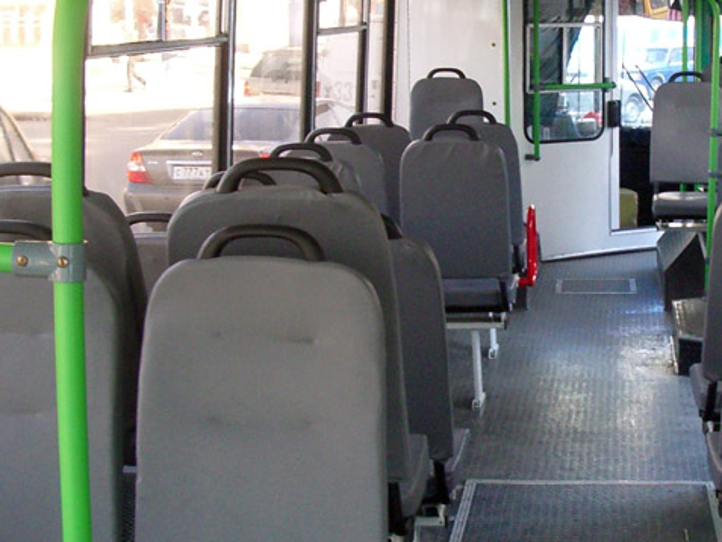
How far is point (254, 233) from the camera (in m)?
2.52
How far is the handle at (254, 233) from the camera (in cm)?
253.8
